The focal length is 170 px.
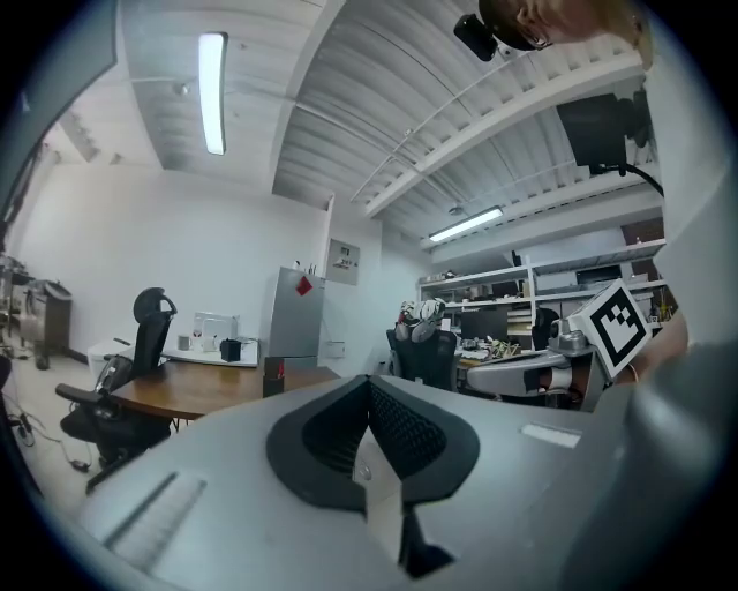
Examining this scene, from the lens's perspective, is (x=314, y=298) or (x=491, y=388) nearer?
(x=491, y=388)

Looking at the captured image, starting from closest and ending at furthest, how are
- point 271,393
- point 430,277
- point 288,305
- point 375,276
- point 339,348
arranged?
point 271,393
point 288,305
point 339,348
point 375,276
point 430,277

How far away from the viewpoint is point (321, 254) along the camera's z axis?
2366 mm

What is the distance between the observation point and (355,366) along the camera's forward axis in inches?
92.47

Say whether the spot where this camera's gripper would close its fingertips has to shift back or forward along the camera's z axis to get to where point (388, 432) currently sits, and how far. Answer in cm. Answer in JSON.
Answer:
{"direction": "back", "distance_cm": 2.7}

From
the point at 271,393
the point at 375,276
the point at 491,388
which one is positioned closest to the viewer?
the point at 491,388

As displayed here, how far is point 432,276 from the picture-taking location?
10.637 feet

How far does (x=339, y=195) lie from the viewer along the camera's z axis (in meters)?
2.480

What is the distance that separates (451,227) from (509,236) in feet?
4.344

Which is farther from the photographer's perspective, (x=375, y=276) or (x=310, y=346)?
(x=375, y=276)

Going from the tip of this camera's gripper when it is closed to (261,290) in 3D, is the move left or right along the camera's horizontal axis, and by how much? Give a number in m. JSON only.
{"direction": "left", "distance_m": 1.314}

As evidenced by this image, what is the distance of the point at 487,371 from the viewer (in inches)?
6.00

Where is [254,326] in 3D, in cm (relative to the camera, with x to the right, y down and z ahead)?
(-135.3, 38.6, 181.5)

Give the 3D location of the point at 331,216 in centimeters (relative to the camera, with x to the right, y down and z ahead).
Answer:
(-54.8, -111.2, 236.9)

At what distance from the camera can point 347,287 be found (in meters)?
2.407

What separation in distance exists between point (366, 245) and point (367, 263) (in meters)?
0.300

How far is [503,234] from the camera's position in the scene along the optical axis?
8.868ft

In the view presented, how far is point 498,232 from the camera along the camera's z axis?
9.093 ft

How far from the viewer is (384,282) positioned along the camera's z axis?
2.993 meters

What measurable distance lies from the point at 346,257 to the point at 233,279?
4.863 feet

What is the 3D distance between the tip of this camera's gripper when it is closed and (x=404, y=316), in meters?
1.146

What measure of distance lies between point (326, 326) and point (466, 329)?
1.884 metres

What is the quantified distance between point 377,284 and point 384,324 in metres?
0.658

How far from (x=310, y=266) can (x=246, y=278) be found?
79.8 centimetres

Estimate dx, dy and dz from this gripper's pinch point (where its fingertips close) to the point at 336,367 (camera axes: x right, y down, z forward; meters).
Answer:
(-0.447, 0.929, 2.063)

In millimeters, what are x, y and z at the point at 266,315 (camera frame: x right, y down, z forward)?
(-1038, 227, 1610)

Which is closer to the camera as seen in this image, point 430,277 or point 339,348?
point 339,348
